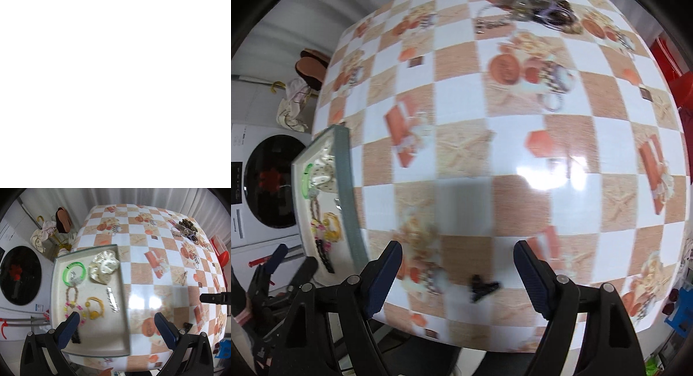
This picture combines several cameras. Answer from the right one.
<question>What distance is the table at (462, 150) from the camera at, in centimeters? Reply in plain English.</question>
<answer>The range from the camera to the table at (462, 150) is 19.8 cm.</answer>
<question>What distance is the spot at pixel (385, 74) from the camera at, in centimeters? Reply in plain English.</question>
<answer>The range from the camera to the spot at pixel (385, 74) is 22.9 cm.</answer>
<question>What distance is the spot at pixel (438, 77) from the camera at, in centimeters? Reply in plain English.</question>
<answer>The range from the camera to the spot at pixel (438, 77) is 20.1 cm.</answer>
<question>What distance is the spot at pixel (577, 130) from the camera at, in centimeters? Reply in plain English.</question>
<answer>The range from the camera to the spot at pixel (577, 130) is 15.5 cm.</answer>
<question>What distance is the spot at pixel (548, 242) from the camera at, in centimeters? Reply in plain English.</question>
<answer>The range from the camera to the spot at pixel (548, 242) is 17.4 cm.</answer>
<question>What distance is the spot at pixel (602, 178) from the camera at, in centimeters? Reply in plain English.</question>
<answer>The range from the camera to the spot at pixel (602, 178) is 14.9 cm.</answer>
